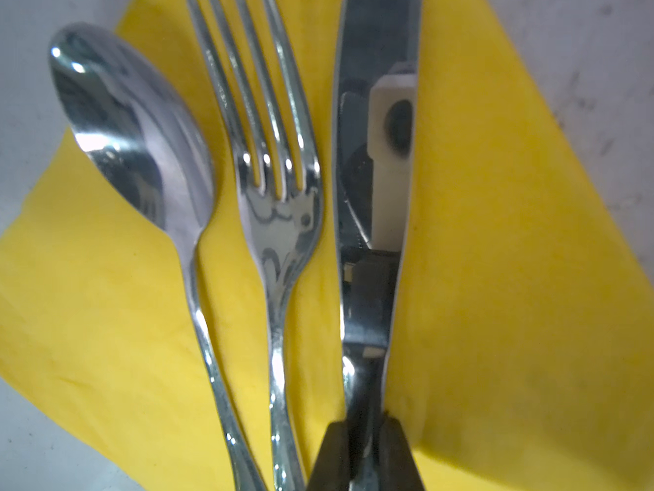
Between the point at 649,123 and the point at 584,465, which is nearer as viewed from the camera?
the point at 649,123

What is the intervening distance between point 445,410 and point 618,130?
71 millimetres

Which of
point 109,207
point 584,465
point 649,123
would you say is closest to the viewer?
point 649,123

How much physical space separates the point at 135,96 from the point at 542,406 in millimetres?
110

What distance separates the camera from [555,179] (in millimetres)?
59

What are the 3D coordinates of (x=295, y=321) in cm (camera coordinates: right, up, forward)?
(-0.8, -2.0, 9.2)

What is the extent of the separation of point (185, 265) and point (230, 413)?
5.1cm

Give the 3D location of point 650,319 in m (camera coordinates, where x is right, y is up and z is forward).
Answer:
(0.065, -0.014, 0.060)

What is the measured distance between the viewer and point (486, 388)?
0.078m

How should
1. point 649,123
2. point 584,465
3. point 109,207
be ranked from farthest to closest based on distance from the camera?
1. point 109,207
2. point 584,465
3. point 649,123

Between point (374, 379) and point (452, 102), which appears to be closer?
point (452, 102)

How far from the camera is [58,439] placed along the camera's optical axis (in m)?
0.175

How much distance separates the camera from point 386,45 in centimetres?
6.0

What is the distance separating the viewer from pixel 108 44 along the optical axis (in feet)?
0.226

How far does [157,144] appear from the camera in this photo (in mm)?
76

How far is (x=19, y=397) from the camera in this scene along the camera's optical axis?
0.173m

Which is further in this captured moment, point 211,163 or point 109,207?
point 109,207

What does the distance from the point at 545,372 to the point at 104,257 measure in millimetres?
129

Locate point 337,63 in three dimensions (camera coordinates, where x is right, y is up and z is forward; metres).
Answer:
(0.002, 0.032, 0.063)

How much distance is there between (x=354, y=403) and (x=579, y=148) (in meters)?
0.074

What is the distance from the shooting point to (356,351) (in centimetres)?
8.2

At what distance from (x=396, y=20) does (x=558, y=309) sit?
0.063m

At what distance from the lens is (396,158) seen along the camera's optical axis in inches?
2.58
